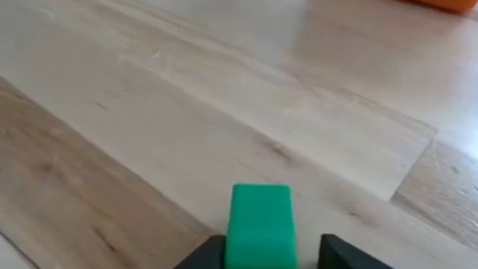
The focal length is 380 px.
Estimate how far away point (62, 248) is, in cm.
10.5
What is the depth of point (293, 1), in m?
0.201
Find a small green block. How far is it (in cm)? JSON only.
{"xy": [261, 246], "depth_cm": 8.8}
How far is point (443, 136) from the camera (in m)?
0.139
